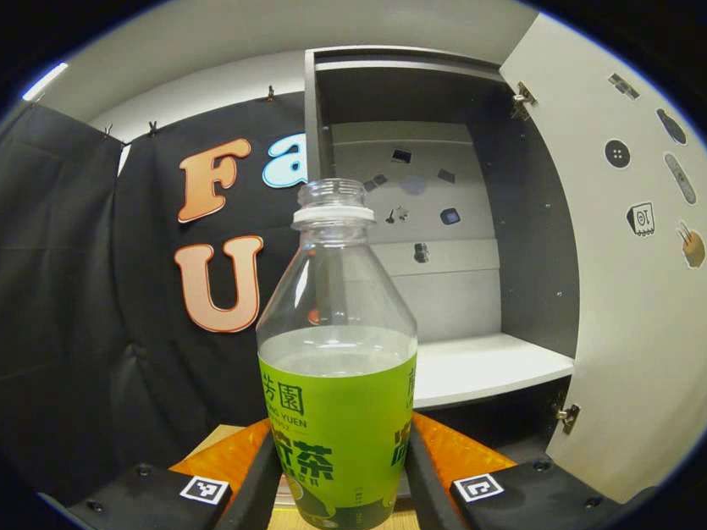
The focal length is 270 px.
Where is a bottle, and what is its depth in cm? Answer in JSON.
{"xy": [337, 327], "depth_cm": 9.0}
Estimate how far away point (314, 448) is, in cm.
8.4
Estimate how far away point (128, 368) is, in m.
0.69
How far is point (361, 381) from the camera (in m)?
0.08
